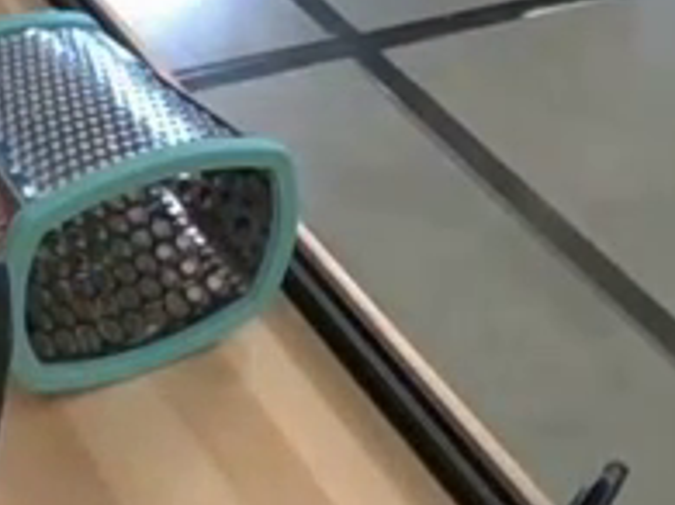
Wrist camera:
* **the spot at pixel column 115, row 112 depth value (millimetres):** 529
* **extra camera distance the spot at pixel column 271, row 98 compared to the spot at pixel column 46, row 423 (millimetres):** 1666
* **the spot at pixel column 119, row 357 camera depth (millimetres):** 553
* **the spot at pixel column 527, row 337 depth from viewpoint (millimetres):** 1879
* **viewer distance to the spot at pixel column 552, row 344 (millimetres):** 1877
* **the spot at pixel column 185, row 364 camera distance (millimetres):** 575
* **d(the spot at pixel column 119, row 357, the spot at pixel column 552, row 344) (millimetres):** 1403
